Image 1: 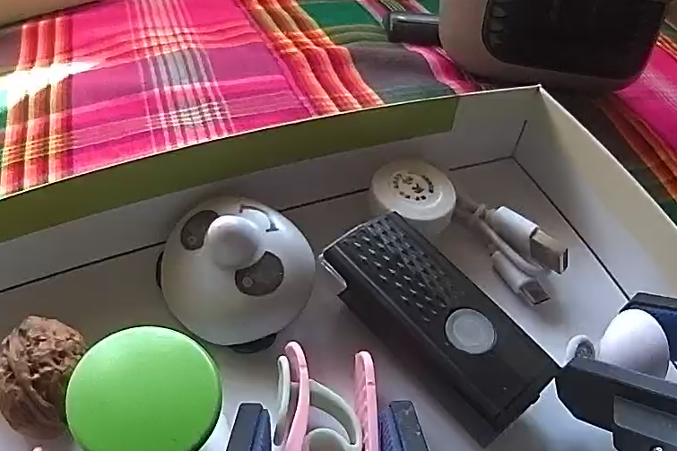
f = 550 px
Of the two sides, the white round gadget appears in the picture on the left.
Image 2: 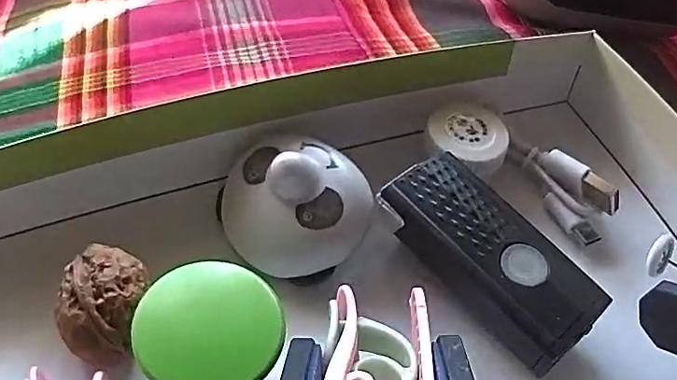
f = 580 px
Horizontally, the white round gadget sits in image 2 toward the right.
